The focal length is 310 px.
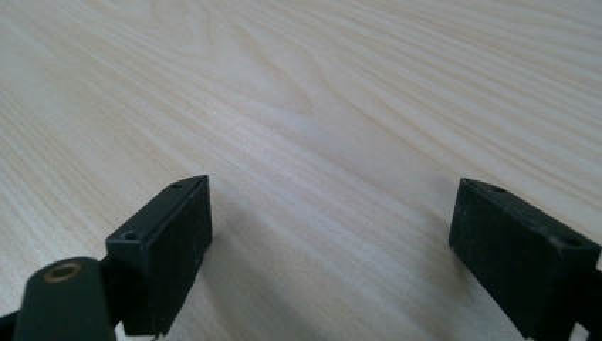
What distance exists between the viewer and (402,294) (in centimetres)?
9.9

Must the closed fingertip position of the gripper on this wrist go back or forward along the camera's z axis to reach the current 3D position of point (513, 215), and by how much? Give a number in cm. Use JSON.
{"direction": "back", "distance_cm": 4.5}

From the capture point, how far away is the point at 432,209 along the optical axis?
0.370 ft

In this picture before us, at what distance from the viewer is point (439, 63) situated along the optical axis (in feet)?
0.484

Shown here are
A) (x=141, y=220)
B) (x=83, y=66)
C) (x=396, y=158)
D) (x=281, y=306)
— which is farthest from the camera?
(x=83, y=66)

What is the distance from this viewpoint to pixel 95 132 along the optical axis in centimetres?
12.7

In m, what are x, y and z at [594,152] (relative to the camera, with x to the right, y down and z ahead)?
(0.119, -0.007, 0.124)

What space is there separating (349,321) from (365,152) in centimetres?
6.2

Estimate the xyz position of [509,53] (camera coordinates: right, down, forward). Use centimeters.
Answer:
(10.3, -5.8, 15.1)

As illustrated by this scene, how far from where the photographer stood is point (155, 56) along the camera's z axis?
0.485 ft

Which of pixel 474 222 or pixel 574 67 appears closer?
pixel 474 222

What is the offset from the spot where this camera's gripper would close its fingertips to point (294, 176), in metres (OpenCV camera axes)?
(-0.011, -0.004, 0.006)

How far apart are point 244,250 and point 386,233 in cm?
5.0

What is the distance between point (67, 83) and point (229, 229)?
0.106 m

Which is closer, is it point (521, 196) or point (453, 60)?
point (521, 196)

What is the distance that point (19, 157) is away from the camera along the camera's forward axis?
12.2 cm

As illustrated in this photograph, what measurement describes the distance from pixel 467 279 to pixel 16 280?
0.145 metres

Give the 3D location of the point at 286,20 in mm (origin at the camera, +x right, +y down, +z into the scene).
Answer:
(-7, -78, 160)

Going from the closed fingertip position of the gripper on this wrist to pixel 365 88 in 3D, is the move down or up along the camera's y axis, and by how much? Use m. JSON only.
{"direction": "up", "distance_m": 0.043}

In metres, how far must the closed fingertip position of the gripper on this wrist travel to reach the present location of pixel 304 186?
0.008

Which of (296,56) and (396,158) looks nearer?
(396,158)

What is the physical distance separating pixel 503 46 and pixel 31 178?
0.713 ft

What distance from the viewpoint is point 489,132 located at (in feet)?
0.423

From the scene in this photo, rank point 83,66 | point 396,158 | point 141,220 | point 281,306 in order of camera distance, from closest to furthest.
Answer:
point 141,220 < point 281,306 < point 396,158 < point 83,66

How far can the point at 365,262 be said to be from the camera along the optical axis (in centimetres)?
10.4

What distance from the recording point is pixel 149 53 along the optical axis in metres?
0.149

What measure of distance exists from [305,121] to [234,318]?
0.079m
